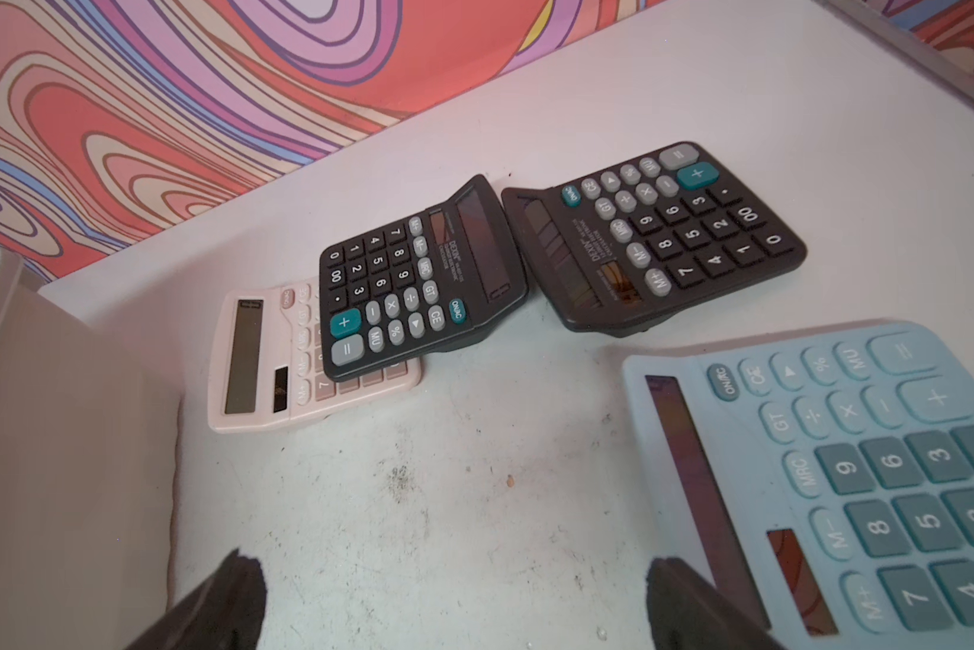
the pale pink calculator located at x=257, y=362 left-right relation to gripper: left
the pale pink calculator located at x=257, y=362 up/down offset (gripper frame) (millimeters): 54 down
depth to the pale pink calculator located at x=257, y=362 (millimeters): 306
